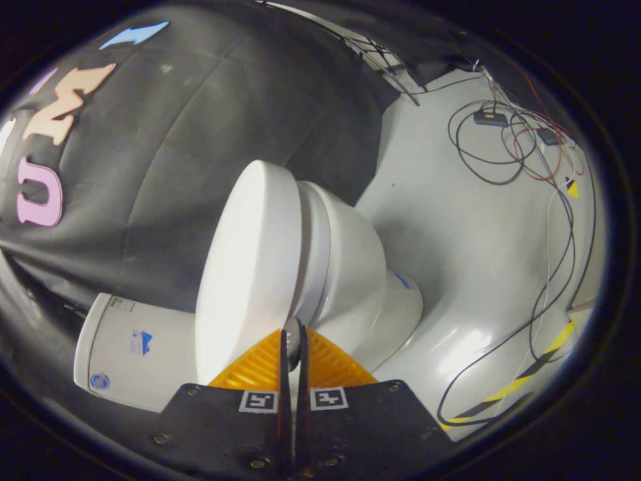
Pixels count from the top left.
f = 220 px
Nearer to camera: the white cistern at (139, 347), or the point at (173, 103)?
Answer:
The white cistern at (139, 347) is closest.
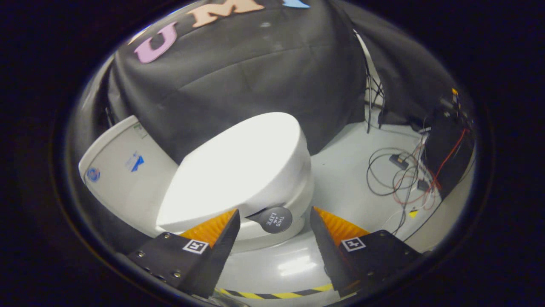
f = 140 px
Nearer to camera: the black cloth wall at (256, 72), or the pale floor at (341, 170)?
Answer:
The black cloth wall is closest.
